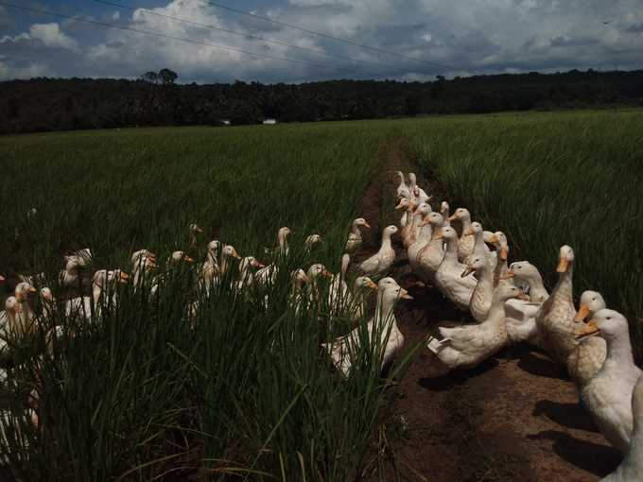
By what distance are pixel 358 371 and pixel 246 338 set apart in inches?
23.4

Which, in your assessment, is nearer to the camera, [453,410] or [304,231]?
[453,410]

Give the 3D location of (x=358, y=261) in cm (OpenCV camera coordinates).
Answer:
(45, 24, 637)

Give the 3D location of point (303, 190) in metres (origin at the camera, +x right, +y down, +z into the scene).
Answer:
(-0.26, -0.72, 7.51)

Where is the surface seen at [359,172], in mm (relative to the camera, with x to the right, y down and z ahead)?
(679, -1215, 9406)

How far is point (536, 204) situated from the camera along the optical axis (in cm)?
554

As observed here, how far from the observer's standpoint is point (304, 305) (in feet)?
9.83

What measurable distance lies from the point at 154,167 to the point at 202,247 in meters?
6.08

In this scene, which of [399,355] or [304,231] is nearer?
[399,355]

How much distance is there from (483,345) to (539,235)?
1465 millimetres

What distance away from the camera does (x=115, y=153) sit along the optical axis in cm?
1409

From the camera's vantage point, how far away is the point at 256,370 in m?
2.56

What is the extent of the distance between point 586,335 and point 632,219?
82.6 inches

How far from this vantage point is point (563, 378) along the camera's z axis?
3.47 metres

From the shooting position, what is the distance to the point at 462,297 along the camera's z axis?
176 inches

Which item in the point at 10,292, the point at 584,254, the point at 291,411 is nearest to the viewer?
the point at 291,411

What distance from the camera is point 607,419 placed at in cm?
244

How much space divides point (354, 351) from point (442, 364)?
1306 millimetres

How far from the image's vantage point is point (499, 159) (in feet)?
29.2

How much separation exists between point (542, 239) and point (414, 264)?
1.30 metres

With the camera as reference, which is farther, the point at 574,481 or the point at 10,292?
the point at 10,292

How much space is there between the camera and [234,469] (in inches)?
82.6

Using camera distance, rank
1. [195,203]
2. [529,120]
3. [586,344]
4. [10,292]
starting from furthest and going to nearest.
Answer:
[529,120] → [195,203] → [10,292] → [586,344]
